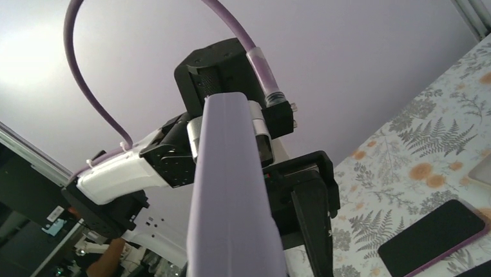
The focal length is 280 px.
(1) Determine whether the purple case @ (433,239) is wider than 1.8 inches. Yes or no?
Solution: Yes.
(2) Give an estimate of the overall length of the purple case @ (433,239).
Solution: Approx. 5.9 inches.
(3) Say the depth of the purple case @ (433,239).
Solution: Approx. 16.1 inches.
